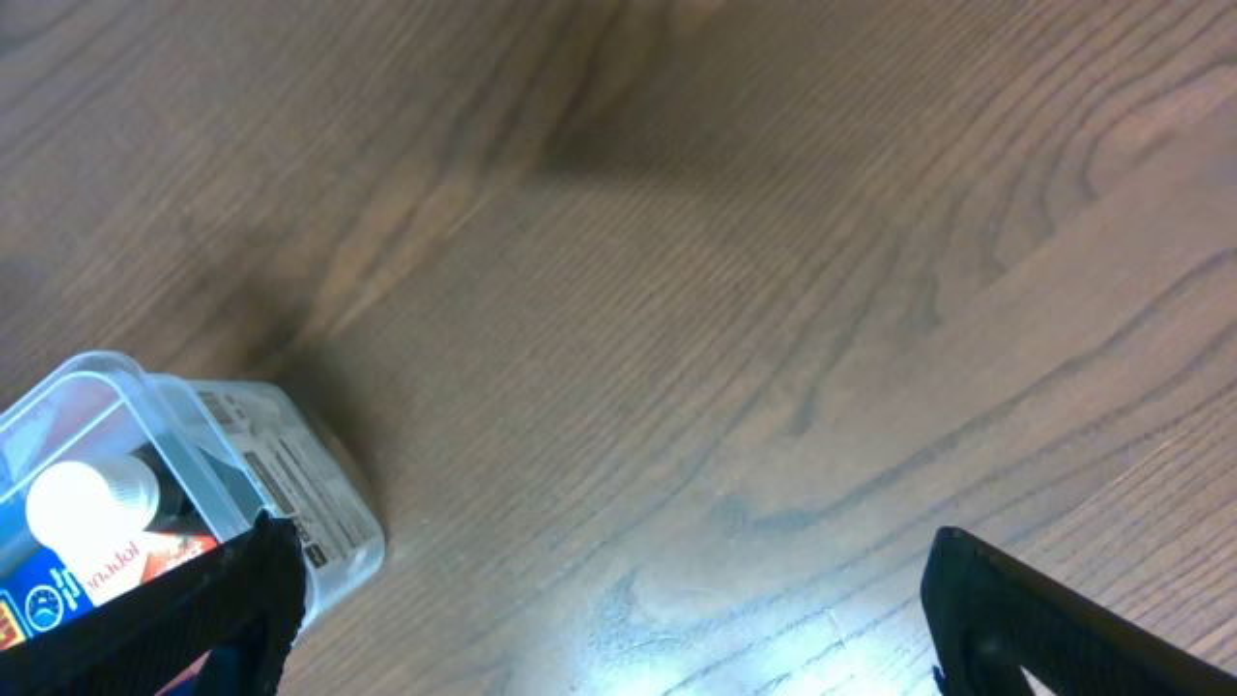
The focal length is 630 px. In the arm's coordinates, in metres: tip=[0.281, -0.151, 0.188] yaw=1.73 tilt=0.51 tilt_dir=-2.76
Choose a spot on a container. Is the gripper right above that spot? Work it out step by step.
Container: at (221, 434)
Going straight down, the gripper lands at: (665, 452)
Error right in the image ≈ -0.166 m
Error up in the image ≈ 0.009 m
Image right, in the arm's axes = (cos(yaw), sin(yaw)) = (cos(1.73), sin(1.73)) = (-0.159, 0.987)
Image up, in the arm's axes = (-sin(yaw), cos(yaw)) = (-0.987, -0.159)
Move = error right * image right + error up * image up = -0.166 * (-0.159, 0.987) + 0.009 * (-0.987, -0.159) = (0.018, -0.165) m
Goal = tip + move = (0.281, -0.151) + (0.018, -0.165) = (0.299, -0.316) m
Distance to move = sqrt(0.018^2 + (-0.165)^2) = 0.166 m
Lined up (within 0.02 m)? 0.166 >= 0.02, so no
